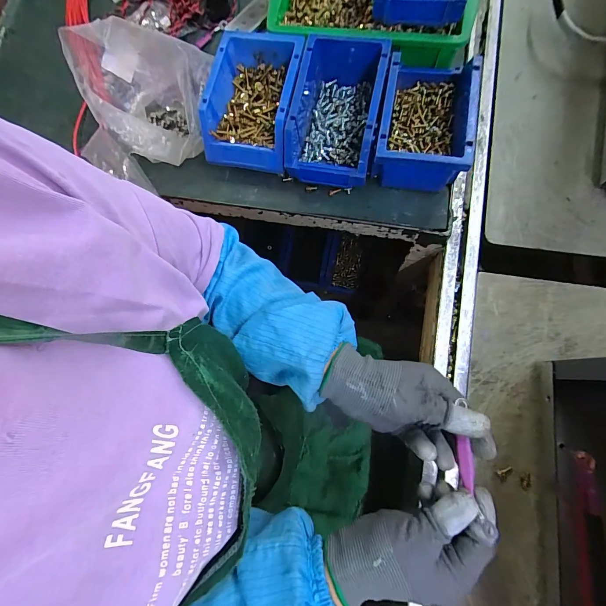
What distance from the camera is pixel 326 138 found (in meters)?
0.438

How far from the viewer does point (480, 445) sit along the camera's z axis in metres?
0.275

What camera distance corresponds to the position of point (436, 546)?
24.8cm

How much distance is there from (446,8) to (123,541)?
554mm

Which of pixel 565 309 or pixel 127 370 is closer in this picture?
pixel 127 370

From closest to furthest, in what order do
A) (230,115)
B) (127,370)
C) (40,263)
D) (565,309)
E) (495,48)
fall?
(40,263)
(127,370)
(565,309)
(230,115)
(495,48)

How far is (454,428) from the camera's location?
27.0 centimetres

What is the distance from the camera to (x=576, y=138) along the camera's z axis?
1.413ft

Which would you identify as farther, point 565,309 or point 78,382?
point 565,309

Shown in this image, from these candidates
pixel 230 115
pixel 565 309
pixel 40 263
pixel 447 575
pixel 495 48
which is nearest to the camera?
pixel 40 263

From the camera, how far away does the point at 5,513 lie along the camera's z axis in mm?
136

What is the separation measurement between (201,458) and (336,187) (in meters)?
0.346

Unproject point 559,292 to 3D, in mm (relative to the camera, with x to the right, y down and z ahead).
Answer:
(309, -12, 392)

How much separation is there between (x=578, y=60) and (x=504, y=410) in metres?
0.487

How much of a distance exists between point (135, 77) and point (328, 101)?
256mm

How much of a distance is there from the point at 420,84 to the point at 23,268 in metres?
0.470

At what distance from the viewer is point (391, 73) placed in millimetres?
379

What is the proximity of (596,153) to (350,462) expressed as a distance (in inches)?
21.60

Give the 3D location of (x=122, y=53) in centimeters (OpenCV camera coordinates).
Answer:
(-22.5, -31.1, 40.6)

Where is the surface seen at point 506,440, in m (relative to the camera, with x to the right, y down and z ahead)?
(0.230, 0.155, 0.368)

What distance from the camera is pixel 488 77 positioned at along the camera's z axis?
469mm

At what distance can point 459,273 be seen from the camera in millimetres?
420
